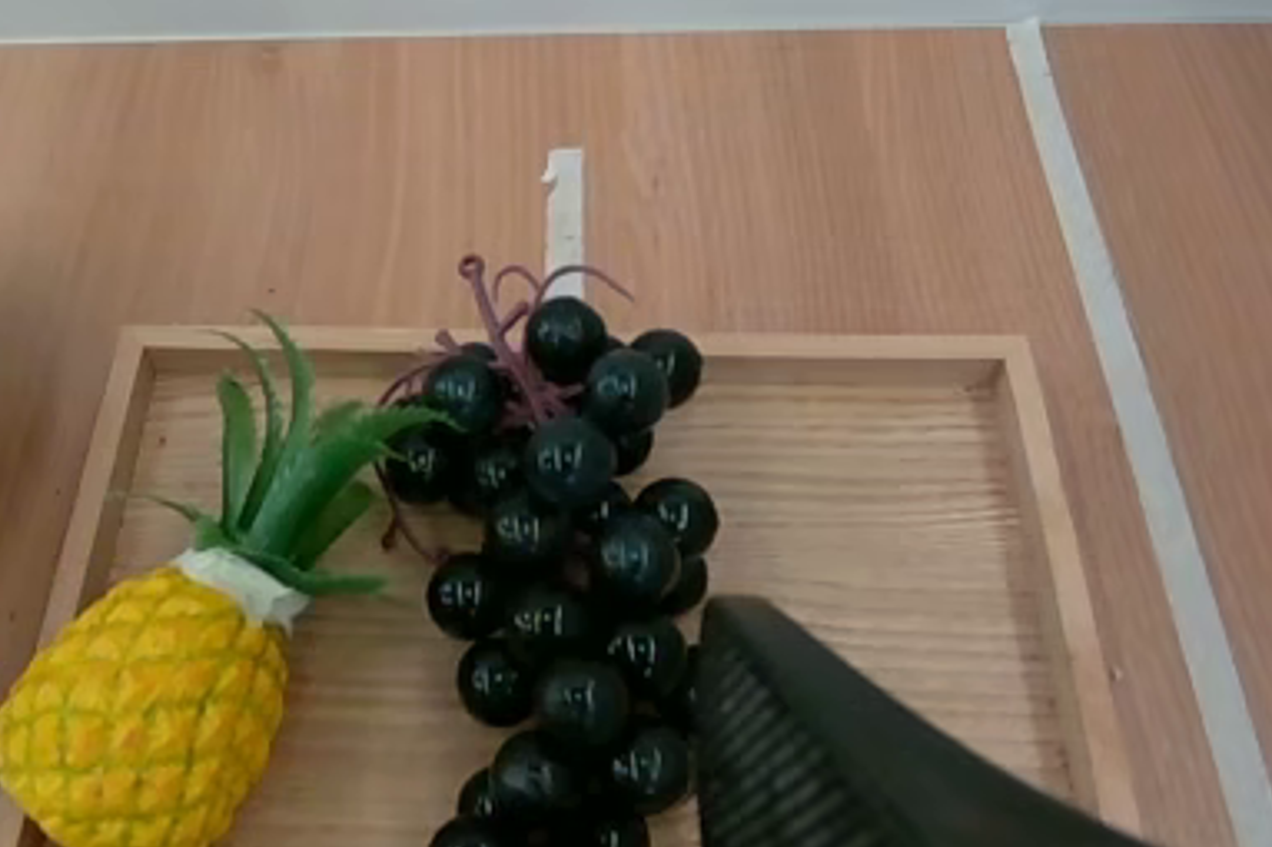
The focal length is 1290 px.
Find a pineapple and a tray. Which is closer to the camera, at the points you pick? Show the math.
Pineapple: pixel (137, 722), depth ≈ 26.9 cm
Tray: pixel (878, 473), depth ≈ 35.3 cm
Depths: 26.9 < 35.3
Closer: pineapple
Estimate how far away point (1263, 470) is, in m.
0.35
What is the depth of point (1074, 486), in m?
0.35
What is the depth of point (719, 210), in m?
0.42
